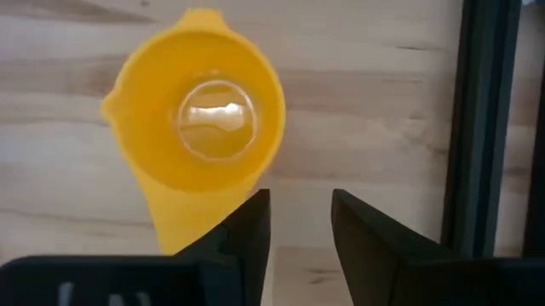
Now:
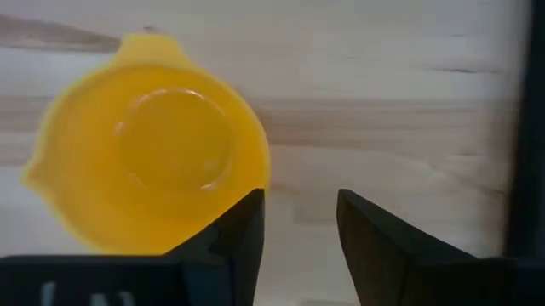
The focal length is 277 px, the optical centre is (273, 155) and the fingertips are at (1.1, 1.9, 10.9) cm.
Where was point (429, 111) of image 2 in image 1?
[386, 82]
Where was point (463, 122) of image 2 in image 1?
[413, 91]
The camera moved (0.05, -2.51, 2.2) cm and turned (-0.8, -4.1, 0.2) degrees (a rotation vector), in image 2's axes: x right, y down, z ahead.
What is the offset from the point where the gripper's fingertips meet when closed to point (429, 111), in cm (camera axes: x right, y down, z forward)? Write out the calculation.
In image 1: (386, 82)
Lens distortion: small
Without the rotation = (386, 82) rotated by (0.8, 4.1, -0.2) degrees = (410, 75)
Disparity in y = 75 - 111 = -36 px
Pixels from centre = 75 - 155 = -80 px
Depth = (focal length * move down - pixels from centre * move ahead) / disparity = (277 * (-2.51) - (-80) * 2.2) / (-36) = (-695.27 - (-176)) / (-36) = -519.27 / (-36) = 14.4 cm
Right of the camera = (x - centre x) * depth / focal length = (429 - 273) * 14.4 / 277 = 8.1 cm
Down from the camera = (y - centre y) * depth / focal length = (111 - 155) * 14.4 / 277 = -2.3 cm
Offset = (right, down, depth) - fingertips = (8.1, -2.3, 14.4) - (1.1, 1.9, 10.9) = (7.0, -4.2, 3.5) cm
Would the fingertips close on that exact spot? no
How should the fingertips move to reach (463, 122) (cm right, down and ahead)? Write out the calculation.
In image 1: (413, 91)
Lens distortion: small
Without the rotation = (413, 91) rotated by (0.8, 4.1, -0.2) degrees = (439, 84)
Disparity in y = 84 - 122 = -38 px
Pixels from centre = 84 - 155 = -71 px
Depth = (focal length * move down - pixels from centre * move ahead) / disparity = (277 * (-2.51) - (-71) * 2.2) / (-38) = (-695.27 - (-156.2)) / (-38) = -539.07 / (-38) = 14.2 cm
Right of the camera ≈ 9.9 cm
Down from the camera ≈ -1.7 cm
Offset = (right, down, depth) - fingertips = (9.9, -1.7, 14.2) - (1.1, 1.9, 10.9) = (8.8, -3.6, 3.3) cm
Would the fingertips close on that exact spot? no
